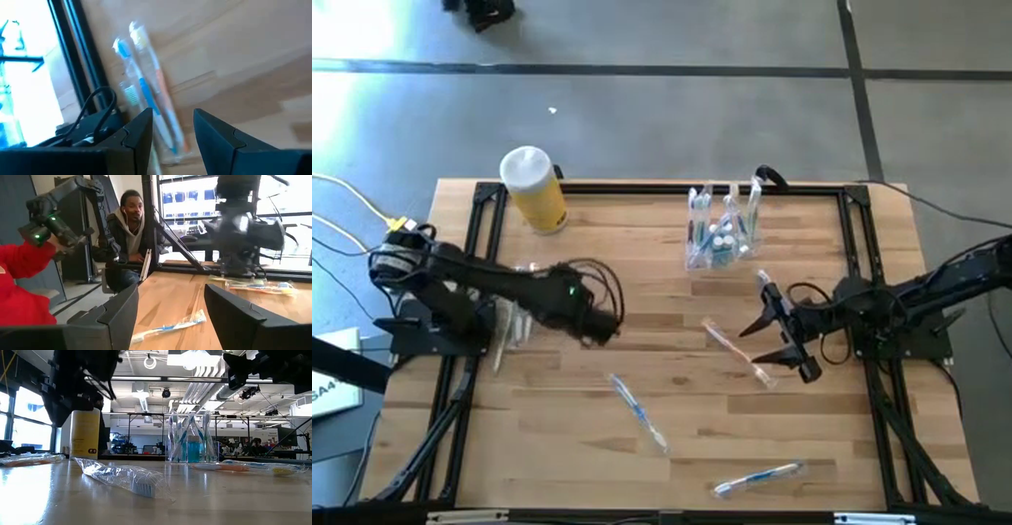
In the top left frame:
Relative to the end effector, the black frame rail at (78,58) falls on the left.
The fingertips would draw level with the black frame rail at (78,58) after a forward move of 19.7 centimeters.
